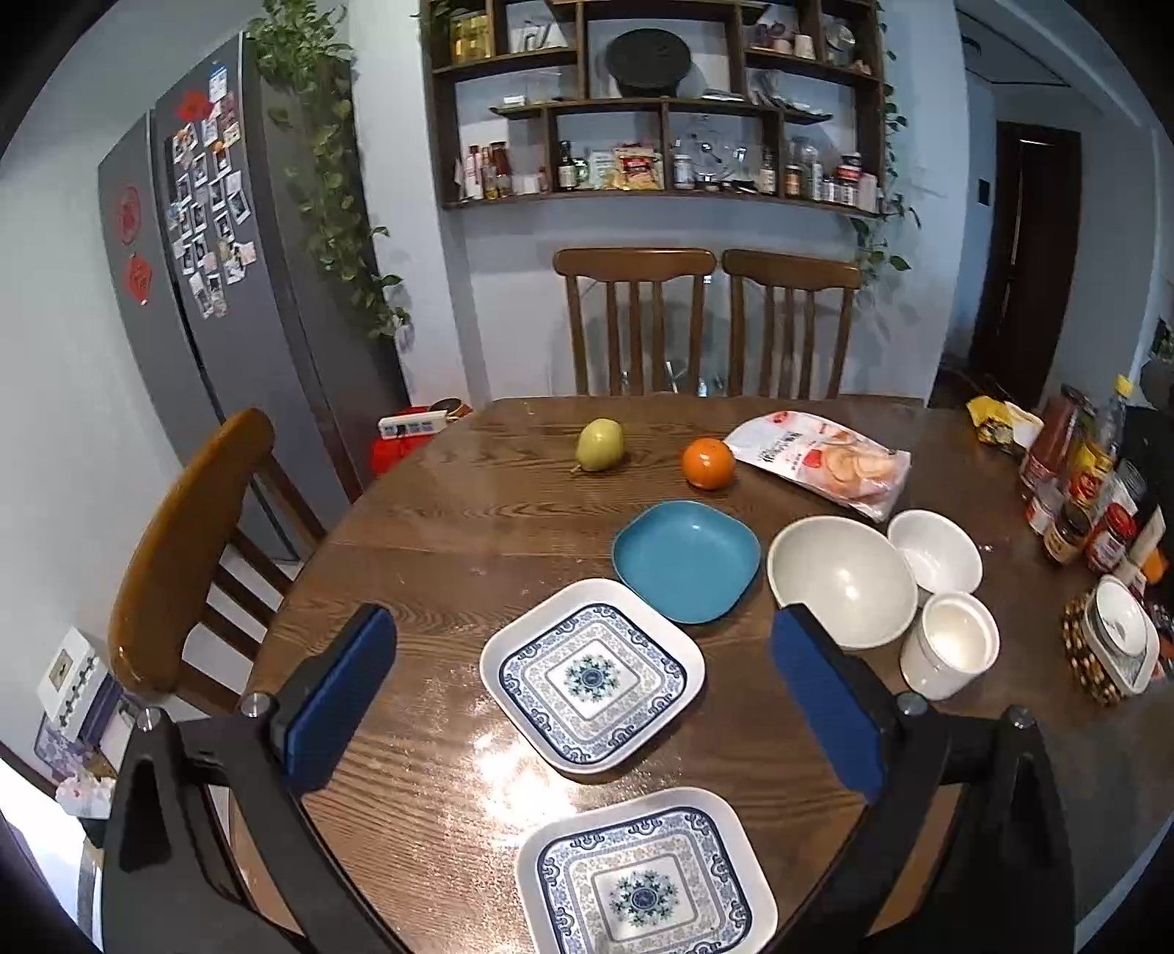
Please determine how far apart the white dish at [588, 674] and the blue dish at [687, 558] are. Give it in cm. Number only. 15.4
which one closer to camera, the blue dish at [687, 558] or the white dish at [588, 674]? white dish
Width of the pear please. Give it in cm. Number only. 5.4
